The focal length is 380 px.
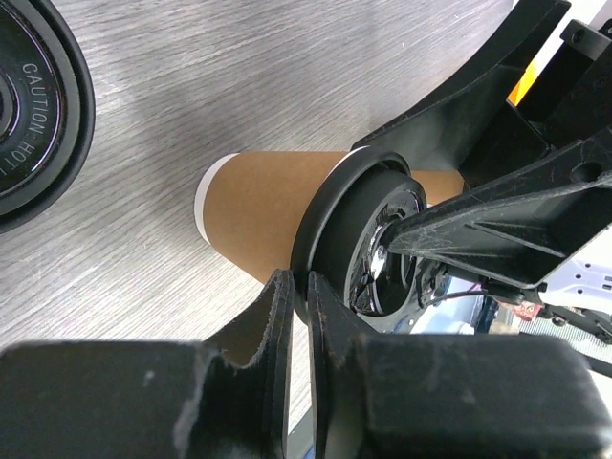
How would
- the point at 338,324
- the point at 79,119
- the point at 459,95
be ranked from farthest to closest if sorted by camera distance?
the point at 459,95
the point at 79,119
the point at 338,324

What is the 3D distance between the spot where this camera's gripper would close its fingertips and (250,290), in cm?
12.3

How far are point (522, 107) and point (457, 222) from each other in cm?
9.3

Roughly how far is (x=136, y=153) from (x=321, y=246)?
4.00 inches

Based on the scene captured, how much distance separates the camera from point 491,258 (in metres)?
0.183

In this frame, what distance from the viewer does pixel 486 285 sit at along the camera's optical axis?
0.547 m

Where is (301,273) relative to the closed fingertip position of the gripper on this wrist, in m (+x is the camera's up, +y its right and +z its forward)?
(0.002, 0.001, -0.004)

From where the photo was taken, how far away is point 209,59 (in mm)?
195

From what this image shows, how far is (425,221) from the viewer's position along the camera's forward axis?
6.21 inches

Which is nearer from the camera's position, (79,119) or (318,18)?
(79,119)

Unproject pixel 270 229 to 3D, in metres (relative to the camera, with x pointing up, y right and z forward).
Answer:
(0.001, -0.016, 0.162)

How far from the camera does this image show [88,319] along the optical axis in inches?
7.03

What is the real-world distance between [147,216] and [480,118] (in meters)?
0.184

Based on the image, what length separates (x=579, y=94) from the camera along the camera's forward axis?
0.169 metres

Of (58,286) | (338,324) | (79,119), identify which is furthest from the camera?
(58,286)

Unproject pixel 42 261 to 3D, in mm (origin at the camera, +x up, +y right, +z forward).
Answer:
(-13, -112, 157)

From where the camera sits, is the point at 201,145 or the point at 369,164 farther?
the point at 201,145

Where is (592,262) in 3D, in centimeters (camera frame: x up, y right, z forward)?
(-3.8, 35.4, 46.0)

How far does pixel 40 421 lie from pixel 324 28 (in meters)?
0.280

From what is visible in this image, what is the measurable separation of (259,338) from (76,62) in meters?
0.110

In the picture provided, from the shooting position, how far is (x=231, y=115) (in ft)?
0.708

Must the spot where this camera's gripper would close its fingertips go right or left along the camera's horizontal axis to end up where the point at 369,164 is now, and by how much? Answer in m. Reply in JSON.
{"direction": "right", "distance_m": 0.029}

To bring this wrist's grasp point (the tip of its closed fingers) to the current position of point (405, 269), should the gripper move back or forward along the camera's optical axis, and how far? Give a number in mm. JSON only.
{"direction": "forward", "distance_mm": 42}

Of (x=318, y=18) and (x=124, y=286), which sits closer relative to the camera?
(x=124, y=286)

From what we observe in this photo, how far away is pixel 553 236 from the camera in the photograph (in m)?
0.170

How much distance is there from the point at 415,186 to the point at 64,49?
5.57 inches

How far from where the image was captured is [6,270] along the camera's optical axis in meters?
0.148
